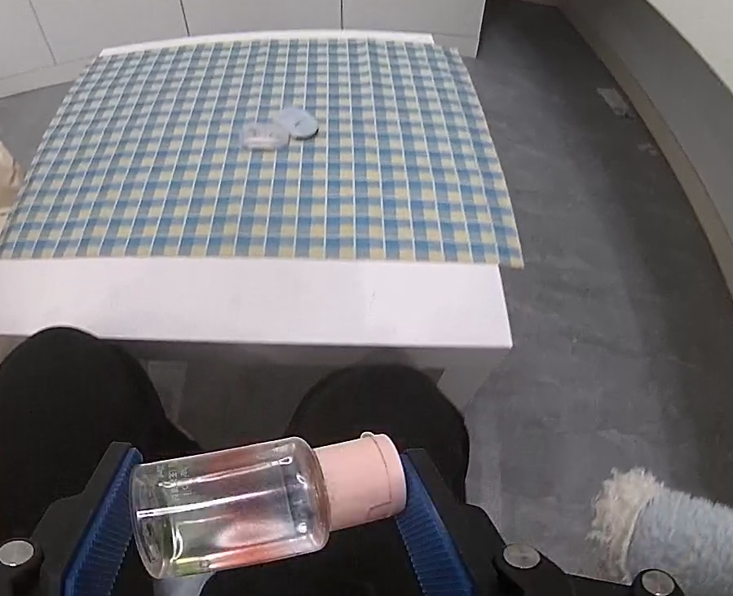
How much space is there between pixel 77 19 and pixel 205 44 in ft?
2.957

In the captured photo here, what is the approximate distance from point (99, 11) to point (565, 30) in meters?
1.680

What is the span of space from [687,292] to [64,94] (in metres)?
1.877

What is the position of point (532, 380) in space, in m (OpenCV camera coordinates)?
(0.322, 0.151, 0.924)

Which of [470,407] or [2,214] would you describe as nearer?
[2,214]

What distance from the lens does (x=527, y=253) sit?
107.9 cm

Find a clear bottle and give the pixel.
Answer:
[233, 505]

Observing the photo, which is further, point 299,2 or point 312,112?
point 299,2

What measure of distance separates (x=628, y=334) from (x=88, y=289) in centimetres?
101.8

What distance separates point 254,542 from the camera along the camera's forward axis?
9.4cm

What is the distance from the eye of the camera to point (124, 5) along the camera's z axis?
1.175m

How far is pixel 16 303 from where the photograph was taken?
1.393ft

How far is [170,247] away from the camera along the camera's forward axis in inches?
18.62

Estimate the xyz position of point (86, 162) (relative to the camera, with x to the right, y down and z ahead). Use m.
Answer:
(-0.335, -0.173, 0.534)

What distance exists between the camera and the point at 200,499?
9.7 centimetres

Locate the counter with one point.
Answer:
[245,302]

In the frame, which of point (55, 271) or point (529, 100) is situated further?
point (529, 100)

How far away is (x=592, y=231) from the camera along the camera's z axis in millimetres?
1135

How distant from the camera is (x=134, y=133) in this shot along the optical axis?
56.3 centimetres
